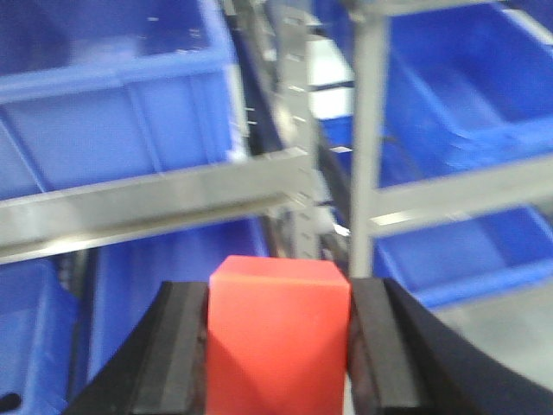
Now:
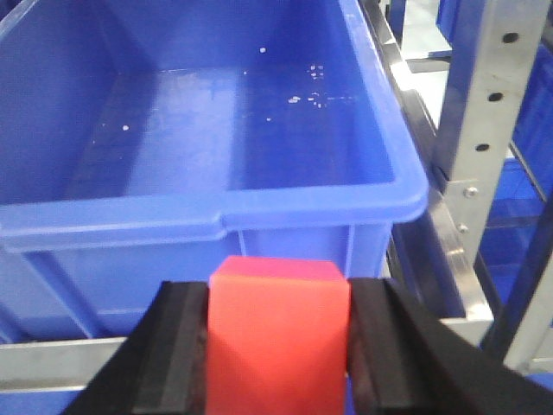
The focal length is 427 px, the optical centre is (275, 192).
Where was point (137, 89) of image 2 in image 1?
[50, 55]
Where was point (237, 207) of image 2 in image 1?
[126, 62]
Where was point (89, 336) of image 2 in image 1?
[42, 191]
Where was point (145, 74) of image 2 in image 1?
[55, 44]
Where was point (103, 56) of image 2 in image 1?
[19, 30]
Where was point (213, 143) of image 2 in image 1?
hidden
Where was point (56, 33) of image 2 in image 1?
out of view
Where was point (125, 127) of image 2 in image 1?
hidden
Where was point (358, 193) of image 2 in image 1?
[192, 51]
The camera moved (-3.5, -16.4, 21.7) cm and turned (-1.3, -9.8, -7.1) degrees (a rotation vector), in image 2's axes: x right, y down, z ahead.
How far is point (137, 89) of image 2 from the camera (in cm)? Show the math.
Same point in image 1: (50, 55)
Lens distortion: small
With the camera's turn undone = (50, 55) rotated by (1.3, 9.8, 7.1) degrees = (152, 33)
Parallax in y = 33 − 89 = -56 px
Pixels from centre = 33 − 192 = -159 px
Depth = (focal length × move down − pixels from centre × move ahead) ÷ parallax = (427 × (-16.4) − (-159) × 21.7) ÷ (-56) = (-7002.8 − (-3450.3)) ÷ (-56) = -3552.5 ÷ (-56) = 63.4 cm
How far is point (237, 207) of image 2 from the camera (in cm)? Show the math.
Same point in image 1: (126, 62)
Lens distortion: small
With the camera's turn undone = (126, 62) rotated by (1.3, 9.8, 7.1) degrees = (220, 44)
Parallax in y = 44 − 207 = -163 px
Pixels from centre = 44 − 192 = -148 px
Depth = (focal length × move down − pixels from centre × move ahead) ÷ parallax = (427 × (-16.4) − (-148) × 21.7) ÷ (-163) = (-7002.8 − (-3211.6)) ÷ (-163) = -3791.2 ÷ (-163) = 23.3 cm
